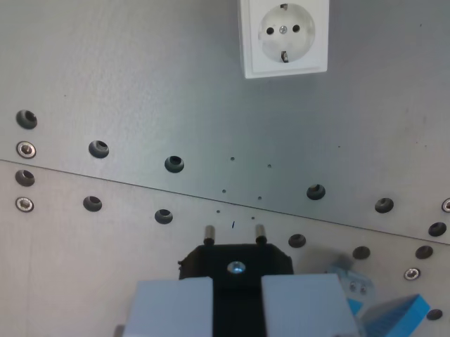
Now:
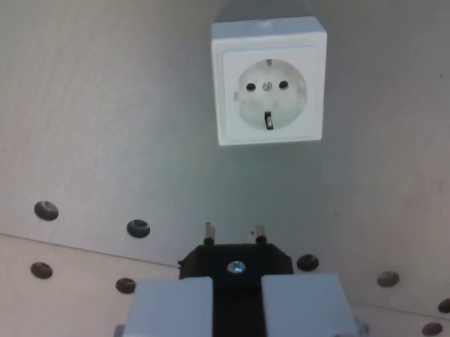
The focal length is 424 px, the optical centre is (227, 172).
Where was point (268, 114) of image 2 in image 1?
[284, 52]
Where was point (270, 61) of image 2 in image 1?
[286, 5]
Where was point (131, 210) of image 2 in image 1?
[168, 147]
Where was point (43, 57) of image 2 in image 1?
[101, 15]
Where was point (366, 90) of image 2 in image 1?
[362, 37]
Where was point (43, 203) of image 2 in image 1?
[96, 142]
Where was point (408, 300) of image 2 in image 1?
[402, 225]
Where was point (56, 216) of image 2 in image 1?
[107, 154]
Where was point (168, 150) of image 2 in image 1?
[200, 93]
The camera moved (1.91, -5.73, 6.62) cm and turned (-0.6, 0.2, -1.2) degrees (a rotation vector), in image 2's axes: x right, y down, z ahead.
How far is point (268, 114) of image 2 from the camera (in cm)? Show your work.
In image 1: (284, 52)
Lens distortion: small
Without the rotation = (284, 52) rotated by (0.6, -0.2, 1.2) degrees = (285, 48)
Disparity in y = 48 - 114 = -66 px
Pixels from centre = 48 - 172 = -124 px
Depth = (focal length × move down - pixels from centre × move ahead) / disparity = (424 × (-5.73) - (-124) × 6.62) / (-66) = (-2429.52 - (-820.88)) / (-66) = -1608.64 / (-66) = 24.4 cm
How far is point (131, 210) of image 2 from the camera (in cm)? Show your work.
In image 1: (168, 147)
Lens distortion: small
Without the rotation = (168, 147) rotated by (0.6, -0.2, 1.2) degrees = (167, 141)
Disparity in y = 141 - 210 = -69 px
Pixels from centre = 141 - 172 = -31 px
Depth = (focal length × move down - pixels from centre × move ahead) / disparity = (424 × (-5.73) - (-31) × 6.62) / (-69) = (-2429.52 - (-205.22)) / (-69) = -2224.3 / (-69) = 32.2 cm
